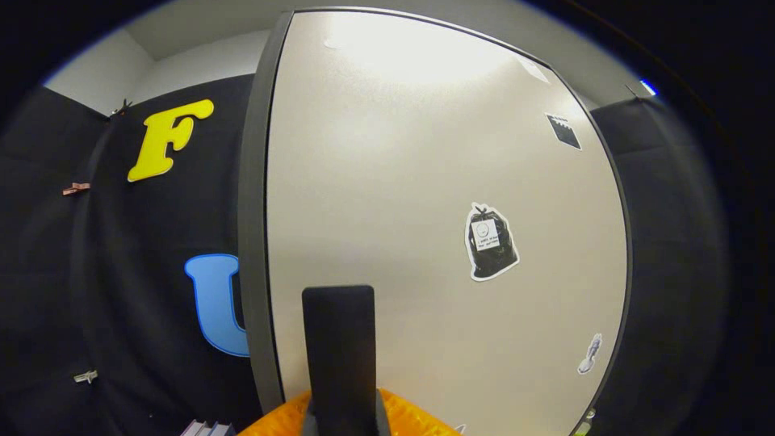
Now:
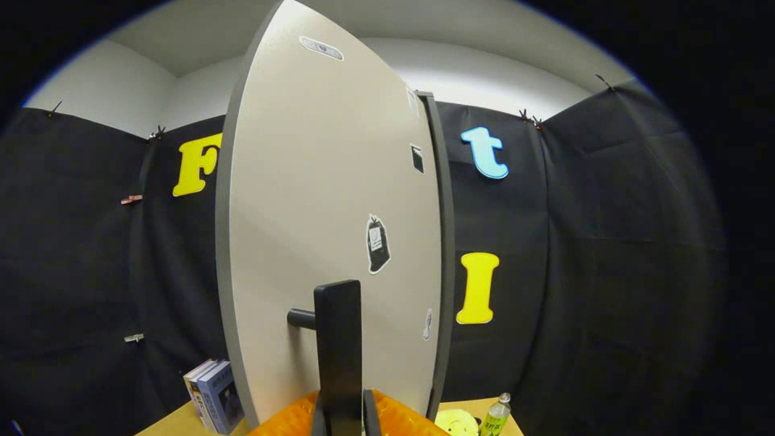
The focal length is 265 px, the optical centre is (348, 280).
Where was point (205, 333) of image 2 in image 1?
[175, 369]
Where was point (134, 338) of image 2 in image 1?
[85, 378]
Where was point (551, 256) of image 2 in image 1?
hidden
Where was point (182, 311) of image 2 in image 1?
[142, 340]
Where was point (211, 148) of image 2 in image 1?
[186, 119]
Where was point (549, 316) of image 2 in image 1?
hidden
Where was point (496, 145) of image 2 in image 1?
hidden
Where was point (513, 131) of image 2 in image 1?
hidden
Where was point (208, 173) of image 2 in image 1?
[179, 149]
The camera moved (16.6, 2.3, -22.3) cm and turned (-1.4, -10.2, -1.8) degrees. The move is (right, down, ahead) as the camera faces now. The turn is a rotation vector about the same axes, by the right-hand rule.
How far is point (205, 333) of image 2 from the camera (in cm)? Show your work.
Same point in image 1: (175, 369)
Lens distortion: too large to triangulate
Estimated depth ~ 87.5 cm
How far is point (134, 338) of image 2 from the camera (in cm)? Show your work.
Same point in image 1: (85, 378)
Lens distortion: too large to triangulate
Estimated depth ~ 80.4 cm
